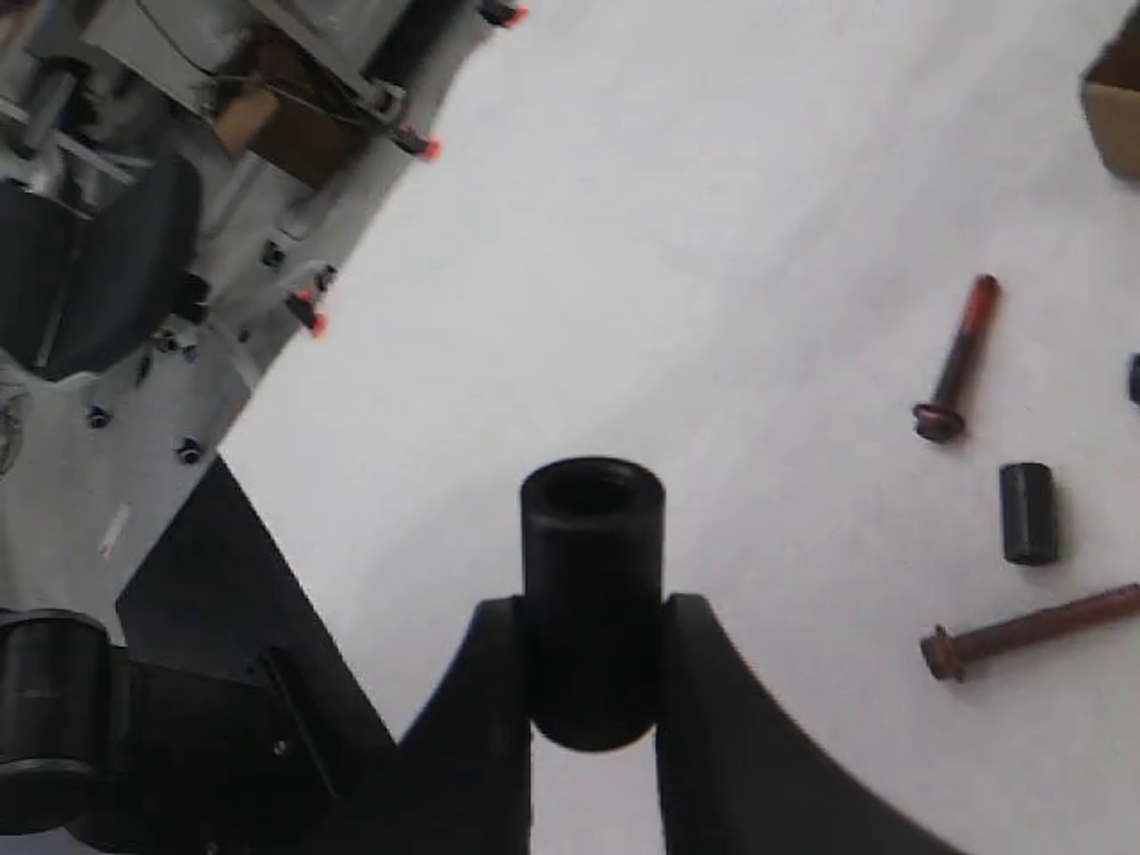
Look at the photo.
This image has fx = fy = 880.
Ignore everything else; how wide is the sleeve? 17mm
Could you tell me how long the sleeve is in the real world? 36mm
